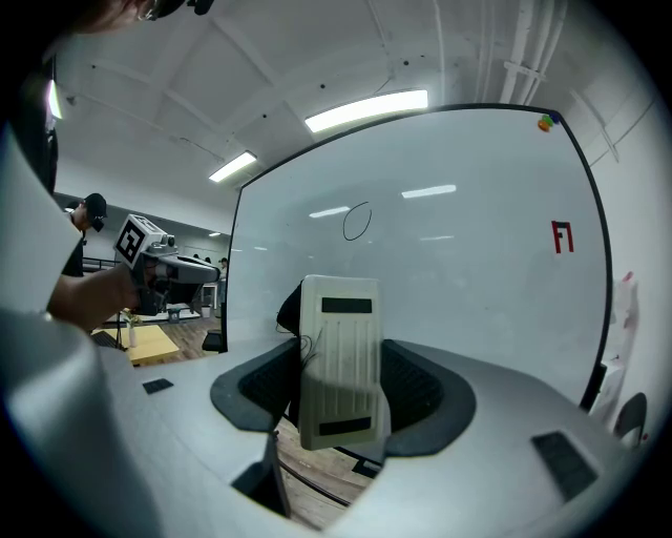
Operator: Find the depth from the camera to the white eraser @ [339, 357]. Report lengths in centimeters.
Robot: 8.7
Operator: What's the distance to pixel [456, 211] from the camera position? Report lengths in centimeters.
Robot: 23.9
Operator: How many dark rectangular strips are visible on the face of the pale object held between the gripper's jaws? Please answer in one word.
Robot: Two
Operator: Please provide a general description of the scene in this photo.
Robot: The photo shows a wide-angle view of an indoor room in which a gripper holds a pale, ridged rectangular object in front of a large whiteboard. A rounded outline has been drawn on the board, and lights are mounted on the ceiling above. To the left, a person wearing a cap and another device bearing a printed marker are visible.
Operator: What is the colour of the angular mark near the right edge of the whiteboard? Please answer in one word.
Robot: Red
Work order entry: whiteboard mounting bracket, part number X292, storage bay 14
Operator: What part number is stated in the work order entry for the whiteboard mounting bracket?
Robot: The stated part number is X292.
